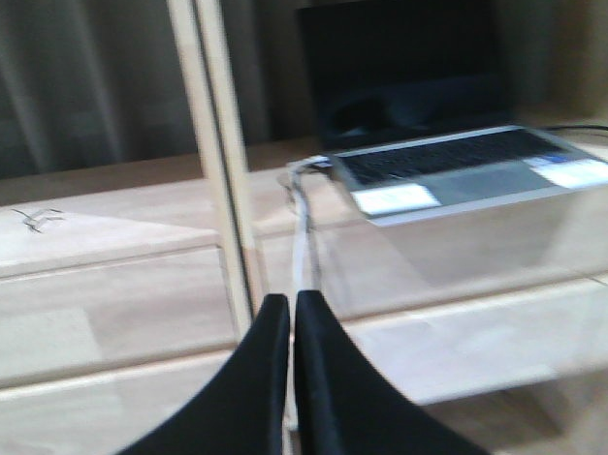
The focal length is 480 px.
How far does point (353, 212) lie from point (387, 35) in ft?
1.037

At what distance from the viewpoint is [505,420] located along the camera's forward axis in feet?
3.548

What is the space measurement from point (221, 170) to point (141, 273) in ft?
0.495

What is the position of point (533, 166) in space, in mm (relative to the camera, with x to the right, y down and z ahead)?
(277, -74, 589)

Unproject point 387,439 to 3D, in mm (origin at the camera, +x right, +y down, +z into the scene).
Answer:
(10, 27, 63)

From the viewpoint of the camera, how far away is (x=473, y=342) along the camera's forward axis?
680mm

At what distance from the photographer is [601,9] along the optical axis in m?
0.712

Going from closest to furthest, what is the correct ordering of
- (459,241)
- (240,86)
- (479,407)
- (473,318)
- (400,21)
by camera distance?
1. (459,241)
2. (473,318)
3. (400,21)
4. (240,86)
5. (479,407)

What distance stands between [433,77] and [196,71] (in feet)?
1.333

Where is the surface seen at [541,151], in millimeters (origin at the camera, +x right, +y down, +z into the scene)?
(305, -98, 626)

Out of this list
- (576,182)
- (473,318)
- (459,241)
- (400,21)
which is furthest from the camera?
(400,21)

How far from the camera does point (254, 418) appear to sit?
0.224 feet

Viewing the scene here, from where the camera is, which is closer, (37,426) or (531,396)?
(37,426)

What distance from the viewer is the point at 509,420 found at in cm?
108.0

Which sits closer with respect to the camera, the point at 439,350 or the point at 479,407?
the point at 439,350

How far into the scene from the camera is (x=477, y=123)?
73.3 cm

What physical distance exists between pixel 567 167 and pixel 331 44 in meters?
0.362

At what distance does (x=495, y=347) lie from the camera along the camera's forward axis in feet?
2.263

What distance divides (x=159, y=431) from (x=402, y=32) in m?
0.746

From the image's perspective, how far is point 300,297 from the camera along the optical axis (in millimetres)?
116

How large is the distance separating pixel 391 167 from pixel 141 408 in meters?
0.453

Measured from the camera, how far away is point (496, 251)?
623 mm

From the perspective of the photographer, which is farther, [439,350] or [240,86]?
[240,86]
